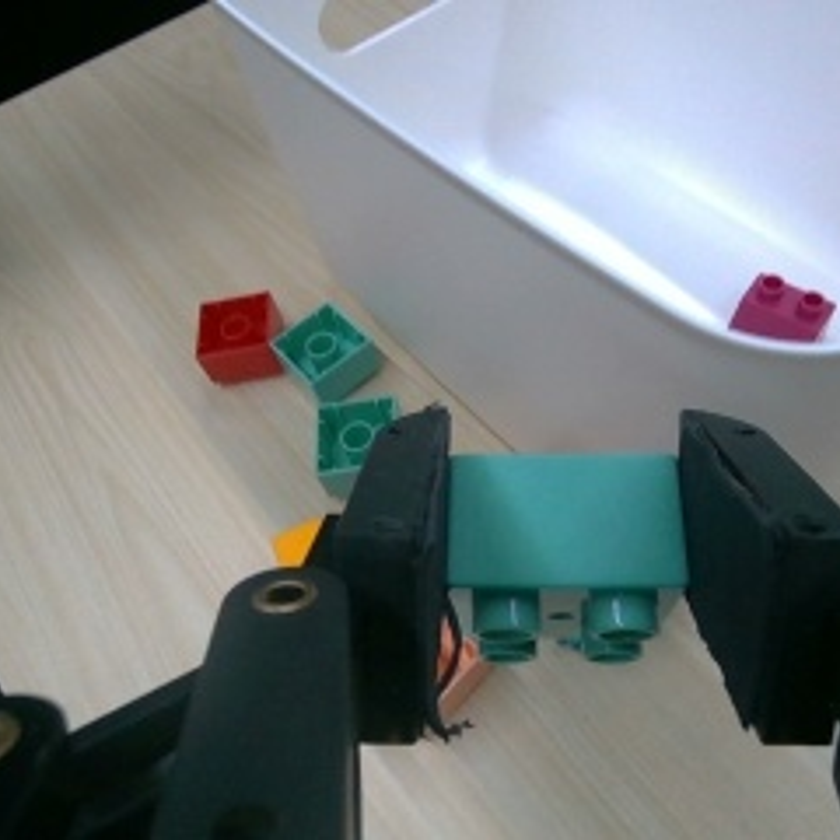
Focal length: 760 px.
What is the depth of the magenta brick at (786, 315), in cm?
28.8
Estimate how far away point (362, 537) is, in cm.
7.2
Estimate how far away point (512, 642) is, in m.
0.096
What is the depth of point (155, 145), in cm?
43.6
